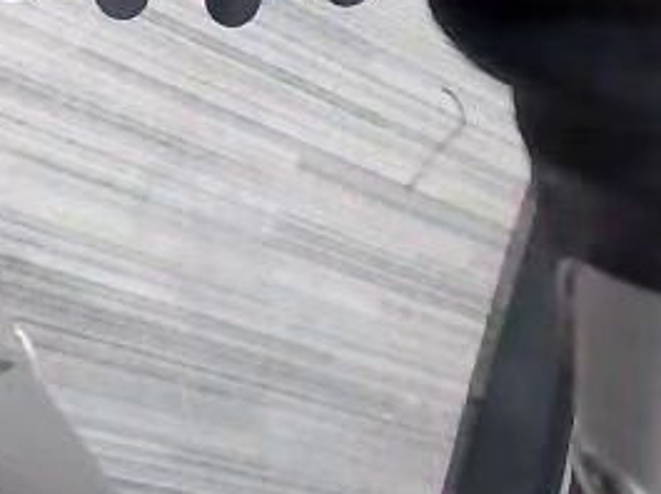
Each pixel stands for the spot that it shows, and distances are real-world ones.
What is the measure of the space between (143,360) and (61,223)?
0.132 m

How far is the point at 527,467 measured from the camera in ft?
2.321

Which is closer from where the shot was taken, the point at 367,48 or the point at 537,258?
the point at 367,48

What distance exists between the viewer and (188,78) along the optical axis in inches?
24.45

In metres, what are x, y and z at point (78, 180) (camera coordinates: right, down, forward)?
(-0.199, -0.052, 0.572)

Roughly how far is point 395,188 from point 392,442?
0.239 m

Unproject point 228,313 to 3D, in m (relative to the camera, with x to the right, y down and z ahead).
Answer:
(-0.089, 0.056, 0.650)

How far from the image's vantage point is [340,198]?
2.327ft

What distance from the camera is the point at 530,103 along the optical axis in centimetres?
7.5

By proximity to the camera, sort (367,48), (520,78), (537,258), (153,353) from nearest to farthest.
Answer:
(520,78)
(153,353)
(367,48)
(537,258)

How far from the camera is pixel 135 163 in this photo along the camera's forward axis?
0.598 meters

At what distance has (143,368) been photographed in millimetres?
609

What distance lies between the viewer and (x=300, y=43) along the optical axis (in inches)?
26.79

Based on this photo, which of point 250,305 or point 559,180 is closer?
point 559,180

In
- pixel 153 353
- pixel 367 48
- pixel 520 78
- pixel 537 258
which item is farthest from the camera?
pixel 537 258

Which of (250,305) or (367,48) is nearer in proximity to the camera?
(250,305)

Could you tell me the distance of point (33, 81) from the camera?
1.797 ft

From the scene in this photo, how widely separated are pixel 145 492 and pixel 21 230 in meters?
0.236

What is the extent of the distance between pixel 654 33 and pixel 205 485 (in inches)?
24.84

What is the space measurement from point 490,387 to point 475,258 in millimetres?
126

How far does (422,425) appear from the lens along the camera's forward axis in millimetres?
763

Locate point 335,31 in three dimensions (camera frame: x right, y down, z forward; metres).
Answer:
(0.004, -0.202, 0.701)

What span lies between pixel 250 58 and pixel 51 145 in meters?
0.196
